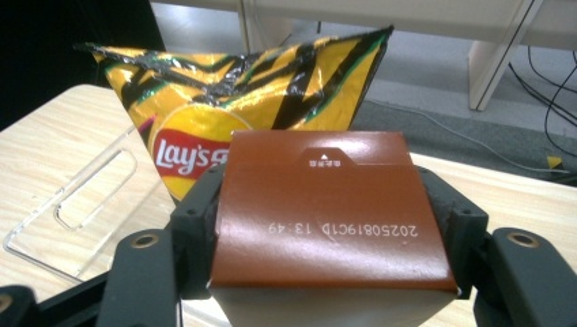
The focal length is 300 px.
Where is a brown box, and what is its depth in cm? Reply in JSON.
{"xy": [331, 258], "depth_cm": 6.8}
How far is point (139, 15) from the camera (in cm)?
115.7
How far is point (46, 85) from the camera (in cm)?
109.3
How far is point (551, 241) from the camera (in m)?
0.27
